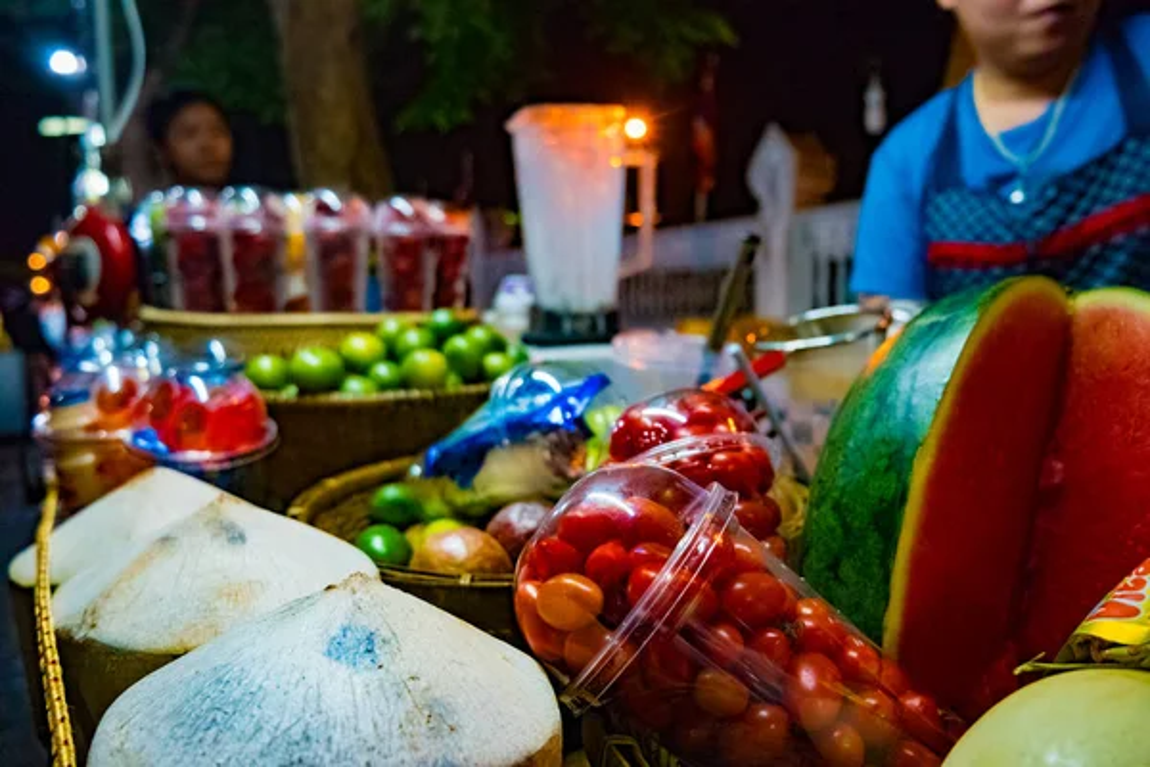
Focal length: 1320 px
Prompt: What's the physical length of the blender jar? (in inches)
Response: 8 inches

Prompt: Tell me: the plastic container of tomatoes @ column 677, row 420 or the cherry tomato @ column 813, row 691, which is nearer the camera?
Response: the cherry tomato

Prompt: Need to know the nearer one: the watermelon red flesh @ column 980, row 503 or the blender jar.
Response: the watermelon red flesh

